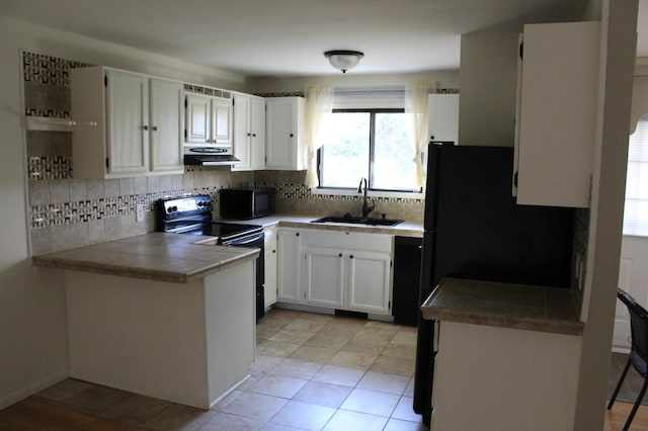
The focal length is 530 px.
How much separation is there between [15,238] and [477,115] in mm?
3007

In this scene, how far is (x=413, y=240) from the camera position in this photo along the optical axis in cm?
467

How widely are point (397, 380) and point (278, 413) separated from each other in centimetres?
91

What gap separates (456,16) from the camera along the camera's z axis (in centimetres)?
302

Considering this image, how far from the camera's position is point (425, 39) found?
3639 mm

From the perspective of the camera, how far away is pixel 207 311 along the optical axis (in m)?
3.19

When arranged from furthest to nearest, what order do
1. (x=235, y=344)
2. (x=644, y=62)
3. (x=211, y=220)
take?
(x=211, y=220)
(x=644, y=62)
(x=235, y=344)

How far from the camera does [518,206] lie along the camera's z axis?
2.86 metres

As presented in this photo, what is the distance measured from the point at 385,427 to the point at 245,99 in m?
3.25

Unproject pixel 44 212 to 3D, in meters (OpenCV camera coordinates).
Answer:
(-1.78, -0.02, 3.39)

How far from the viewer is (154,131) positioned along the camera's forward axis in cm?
387

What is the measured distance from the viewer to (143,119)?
3754 mm

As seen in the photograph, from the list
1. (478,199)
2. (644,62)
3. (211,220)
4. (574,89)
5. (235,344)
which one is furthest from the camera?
(211,220)

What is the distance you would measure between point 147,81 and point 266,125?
1.82 m

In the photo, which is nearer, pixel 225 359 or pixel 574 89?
pixel 574 89

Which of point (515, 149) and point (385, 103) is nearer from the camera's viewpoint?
point (515, 149)

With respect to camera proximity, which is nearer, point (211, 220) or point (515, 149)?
point (515, 149)

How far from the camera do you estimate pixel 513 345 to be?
232 cm

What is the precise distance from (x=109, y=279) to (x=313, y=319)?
6.94 feet

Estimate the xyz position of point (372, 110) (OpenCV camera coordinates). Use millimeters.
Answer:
(483, -1052, 5367)

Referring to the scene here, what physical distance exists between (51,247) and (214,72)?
2.34m

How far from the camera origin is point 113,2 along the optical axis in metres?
2.78

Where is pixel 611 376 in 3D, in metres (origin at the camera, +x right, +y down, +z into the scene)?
(2.14, 1.20, 3.98)
